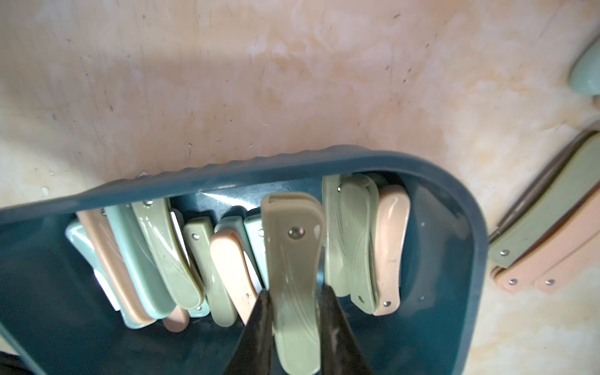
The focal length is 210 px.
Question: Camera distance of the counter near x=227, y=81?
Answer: 12.8 cm from the camera.

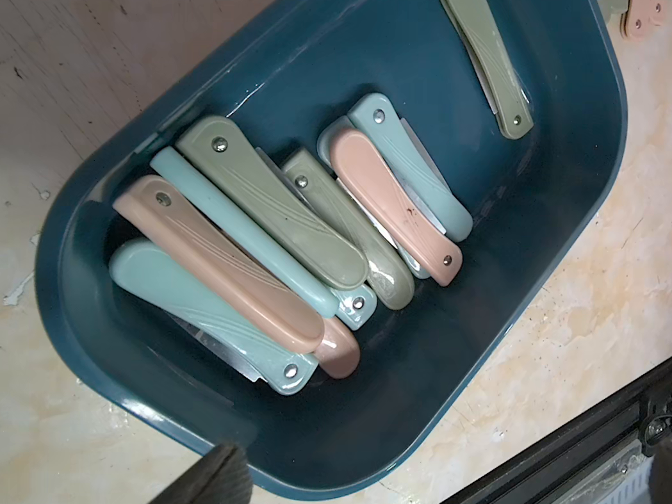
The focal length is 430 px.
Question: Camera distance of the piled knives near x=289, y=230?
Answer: 19.5 cm from the camera.

